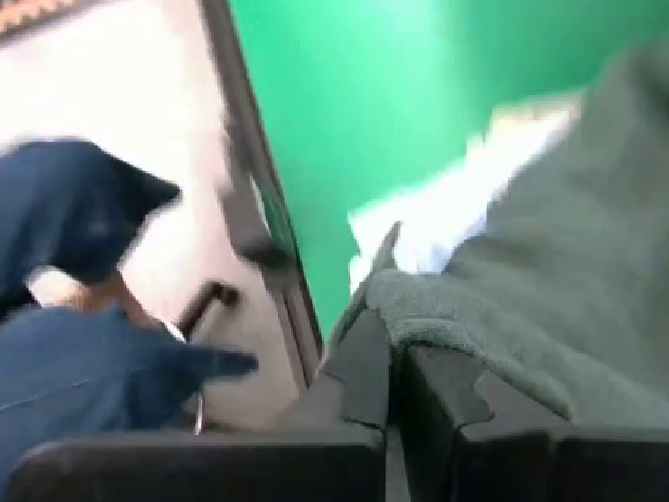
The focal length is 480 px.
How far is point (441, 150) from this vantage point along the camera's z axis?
1.103ft

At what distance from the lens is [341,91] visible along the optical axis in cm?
36.3

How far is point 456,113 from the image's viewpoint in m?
0.34

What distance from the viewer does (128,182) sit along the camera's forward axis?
716mm

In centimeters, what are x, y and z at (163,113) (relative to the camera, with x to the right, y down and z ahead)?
(-50.3, -40.5, 140.9)

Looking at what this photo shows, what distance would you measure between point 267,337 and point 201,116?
0.67 metres

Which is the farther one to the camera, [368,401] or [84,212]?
[84,212]

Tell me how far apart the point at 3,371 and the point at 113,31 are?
138.8 cm

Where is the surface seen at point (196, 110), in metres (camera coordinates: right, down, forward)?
(-0.399, -0.408, 1.390)

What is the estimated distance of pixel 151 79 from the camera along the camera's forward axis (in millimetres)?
1448

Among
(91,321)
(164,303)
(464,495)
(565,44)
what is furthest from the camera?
(164,303)

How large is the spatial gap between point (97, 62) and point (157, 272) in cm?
73.3

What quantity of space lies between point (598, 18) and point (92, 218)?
63.1cm

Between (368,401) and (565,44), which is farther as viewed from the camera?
(565,44)

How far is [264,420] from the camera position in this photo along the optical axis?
113.7cm

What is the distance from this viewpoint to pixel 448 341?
0.08m

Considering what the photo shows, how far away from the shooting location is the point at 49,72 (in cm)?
153.8

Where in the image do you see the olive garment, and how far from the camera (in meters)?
(423, 330), 0.087 meters
